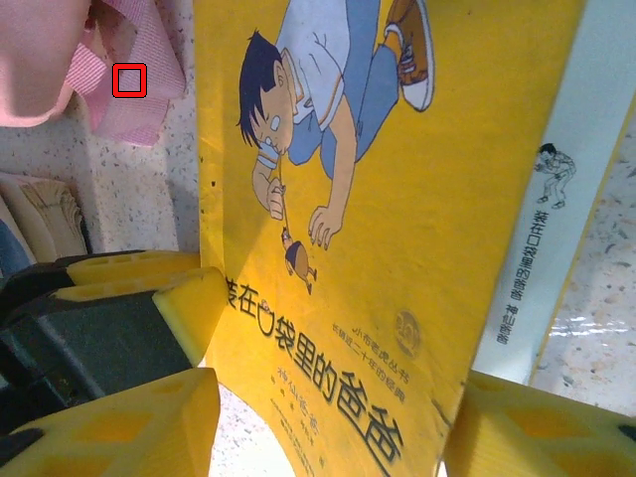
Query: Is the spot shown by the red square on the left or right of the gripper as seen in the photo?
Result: Left
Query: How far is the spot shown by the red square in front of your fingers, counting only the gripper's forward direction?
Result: 100 mm
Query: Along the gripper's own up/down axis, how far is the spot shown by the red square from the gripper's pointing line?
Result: 62 mm up
